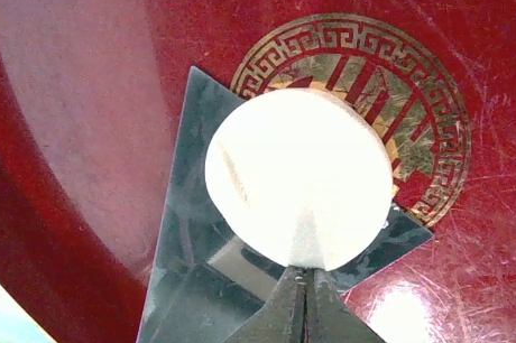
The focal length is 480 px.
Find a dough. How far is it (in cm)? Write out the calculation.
Position in the image: (298, 176)
Opposite edges: (234, 111), (368, 245)
Apparent size = sqrt((368 - 234)**2 + (245 - 111)**2) = 190 px
Physical size ~ 5.3 cm
Depth = focal length * physical size / apparent size = 480 * 5.3 / 190 = 13.4 cm
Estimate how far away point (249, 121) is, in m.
0.131
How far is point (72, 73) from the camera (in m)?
0.156
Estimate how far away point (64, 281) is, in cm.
20.6
